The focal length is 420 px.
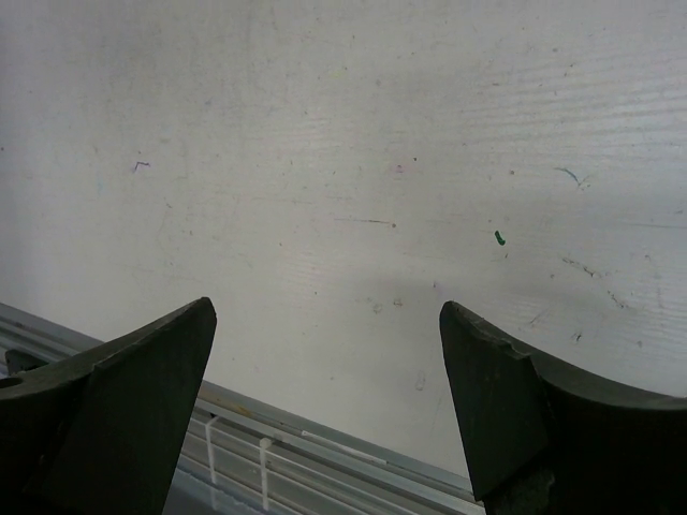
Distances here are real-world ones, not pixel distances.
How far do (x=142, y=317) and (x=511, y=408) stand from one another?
40.0 cm

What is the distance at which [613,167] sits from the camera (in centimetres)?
19.2

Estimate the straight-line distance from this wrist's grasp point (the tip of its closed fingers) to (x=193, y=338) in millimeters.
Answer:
45

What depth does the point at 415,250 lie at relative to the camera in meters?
0.251

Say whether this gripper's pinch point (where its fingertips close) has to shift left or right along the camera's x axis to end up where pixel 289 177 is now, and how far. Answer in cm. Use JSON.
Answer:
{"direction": "left", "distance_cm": 3.1}

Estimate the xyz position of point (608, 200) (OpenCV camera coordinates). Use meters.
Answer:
(0.124, -0.030, 0.196)

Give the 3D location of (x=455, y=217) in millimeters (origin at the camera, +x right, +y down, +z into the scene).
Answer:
(62, -26, 234)

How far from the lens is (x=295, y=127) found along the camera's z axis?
278 mm

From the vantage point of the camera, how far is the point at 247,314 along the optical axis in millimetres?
334

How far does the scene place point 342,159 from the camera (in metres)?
0.264

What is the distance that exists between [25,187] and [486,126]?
1.711 ft

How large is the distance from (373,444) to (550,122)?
0.758 ft

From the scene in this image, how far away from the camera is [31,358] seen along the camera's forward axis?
567 mm

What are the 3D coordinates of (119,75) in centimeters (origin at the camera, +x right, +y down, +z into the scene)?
(-19.4, -16.3, 36.1)

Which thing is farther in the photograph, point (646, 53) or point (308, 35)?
point (308, 35)

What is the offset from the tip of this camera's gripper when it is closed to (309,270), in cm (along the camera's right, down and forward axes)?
(-1.8, -1.2, 14.5)

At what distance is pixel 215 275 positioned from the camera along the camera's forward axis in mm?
345

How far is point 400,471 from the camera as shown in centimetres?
29.1

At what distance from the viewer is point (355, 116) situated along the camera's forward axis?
0.834ft

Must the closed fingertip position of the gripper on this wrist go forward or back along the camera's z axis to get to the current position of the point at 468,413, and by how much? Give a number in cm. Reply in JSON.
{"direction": "back", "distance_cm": 3.1}

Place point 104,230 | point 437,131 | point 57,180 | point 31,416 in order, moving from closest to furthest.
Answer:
1. point 31,416
2. point 437,131
3. point 104,230
4. point 57,180

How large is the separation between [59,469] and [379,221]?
0.691 ft

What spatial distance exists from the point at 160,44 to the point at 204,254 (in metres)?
0.169

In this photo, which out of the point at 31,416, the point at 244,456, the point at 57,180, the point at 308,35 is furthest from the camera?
the point at 57,180

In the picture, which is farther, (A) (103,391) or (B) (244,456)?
(B) (244,456)

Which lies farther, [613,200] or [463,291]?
[463,291]

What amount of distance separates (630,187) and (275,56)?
8.69 inches
